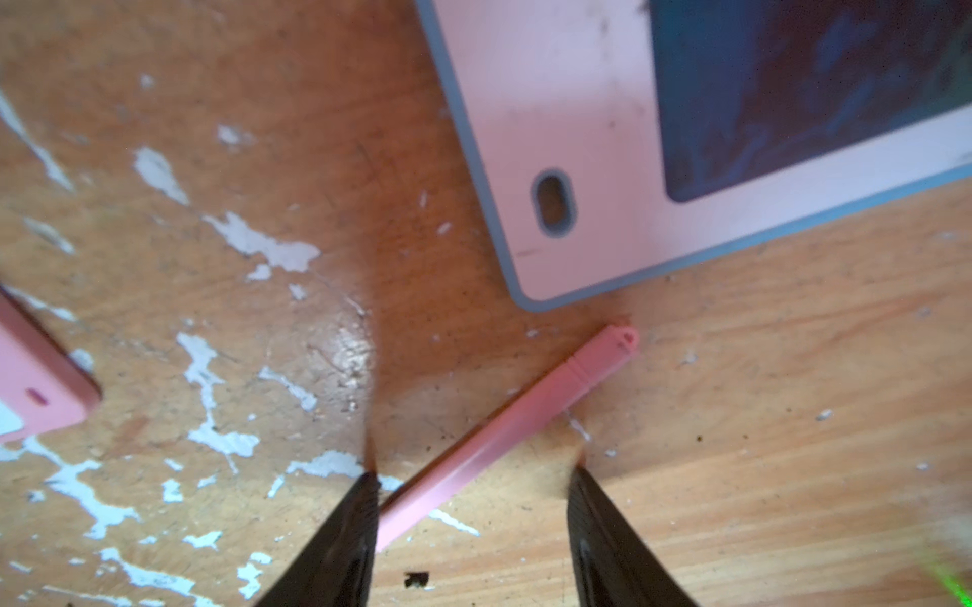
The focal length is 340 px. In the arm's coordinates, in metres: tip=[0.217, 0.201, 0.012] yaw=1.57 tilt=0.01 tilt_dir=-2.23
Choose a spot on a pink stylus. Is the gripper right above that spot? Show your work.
Pink stylus: at (505, 431)
Spot straight below the gripper: (479, 490)
Offset right in the image ≈ 0.007 m
Offset up in the image ≈ 0.021 m
Image right, in the arm's axes = (cos(yaw), sin(yaw)) = (cos(1.57), sin(1.57)) = (0.001, 1.000)
Image up, in the arm's axes = (-sin(yaw), cos(yaw)) = (-1.000, 0.001)
Move = offset right × image right + offset up × image up = 0.007 × (0.001, 1.000) + 0.021 × (-1.000, 0.001) = (-0.021, 0.007) m
New position = tip + move = (0.217, 0.201) + (-0.021, 0.007) = (0.196, 0.208) m
Length of the move = √((-0.021)² + 0.007²) = 0.022 m
Lined up (within 0.02 m)? 0.022 ≥ 0.02, so no
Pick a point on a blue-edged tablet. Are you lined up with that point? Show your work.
Blue-edged tablet: at (579, 132)
Spot straight below the gripper: (479, 490)
Offset right in the image ≈ 0.015 m
Offset up in the image ≈ 0.085 m
Image right, in the arm's axes = (cos(yaw), sin(yaw)) = (cos(1.57), sin(1.57)) = (0.001, 1.000)
Image up, in the arm's axes = (-sin(yaw), cos(yaw)) = (-1.000, 0.001)
Move = offset right × image right + offset up × image up = 0.015 × (0.001, 1.000) + 0.085 × (-1.000, 0.001) = (-0.085, 0.015) m
New position = tip + move = (0.217, 0.201) + (-0.085, 0.015) = (0.132, 0.216) m
Length of the move = √((-0.085)² + 0.015²) = 0.086 m
Lined up (within 0.02 m)? 0.086 ≥ 0.02, so no
